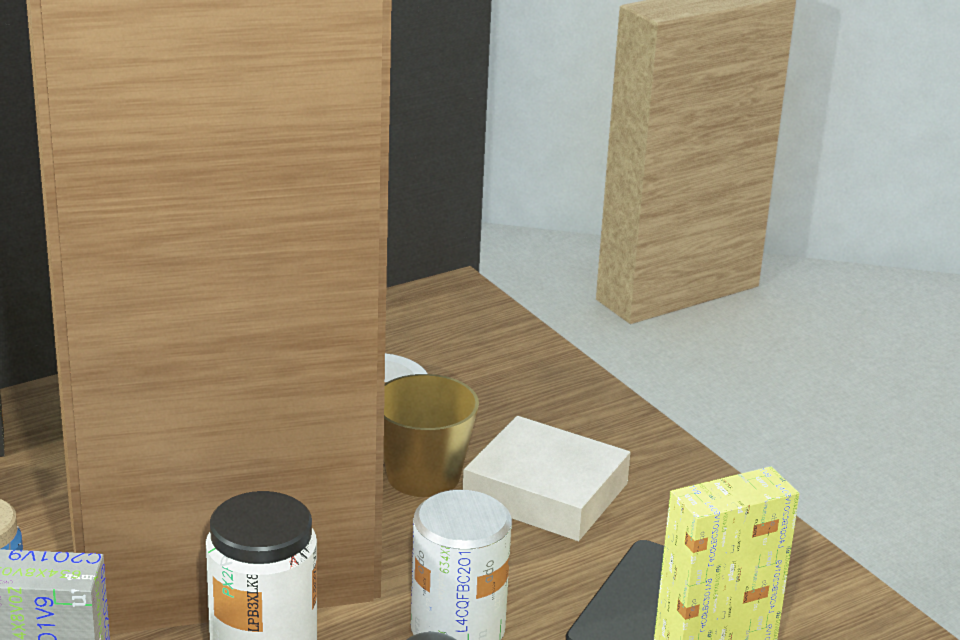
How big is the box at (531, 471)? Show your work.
True size ~ 12.3 cm
Endpoints: (478, 454), (613, 499)
Size in pixels = sqrt((613 - 478)**2 + (499 - 454)**2) = 142 px
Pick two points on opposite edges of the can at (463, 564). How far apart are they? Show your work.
True size ~ 7.2 cm
Endpoints: (412, 563), (508, 566)
Size in pixels = sqrt((508 - 412)**2 + (566 - 563)**2) = 96 px
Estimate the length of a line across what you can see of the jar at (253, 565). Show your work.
True size ~ 7.7 cm
Endpoints: (207, 565), (316, 565)
Size in pixels = 316 - 207 = 109 px
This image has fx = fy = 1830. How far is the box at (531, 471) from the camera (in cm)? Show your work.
Distance = focal length * true size / size in pixels = 1830 * 12.3 / 142 = 158.5 cm
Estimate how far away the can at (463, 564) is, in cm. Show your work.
Distance = focal length * true size / size in pixels = 1830 * 7.2 / 96 = 137.2 cm
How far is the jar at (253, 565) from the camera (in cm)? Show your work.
Distance = focal length * true size / size in pixels = 1830 * 7.7 / 109 = 129.3 cm
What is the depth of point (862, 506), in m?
3.233
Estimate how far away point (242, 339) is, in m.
1.315
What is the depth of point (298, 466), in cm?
138.1
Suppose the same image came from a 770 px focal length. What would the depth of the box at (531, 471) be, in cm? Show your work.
Distance = focal length * true size / size in pixels = 770 * 12.3 / 142 = 66.7 cm
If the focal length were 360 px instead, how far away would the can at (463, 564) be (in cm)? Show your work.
Distance = focal length * true size / size in pixels = 360 * 7.2 / 96 = 27.0 cm
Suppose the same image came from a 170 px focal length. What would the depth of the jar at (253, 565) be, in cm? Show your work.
Distance = focal length * true size / size in pixels = 170 * 7.7 / 109 = 12.0 cm
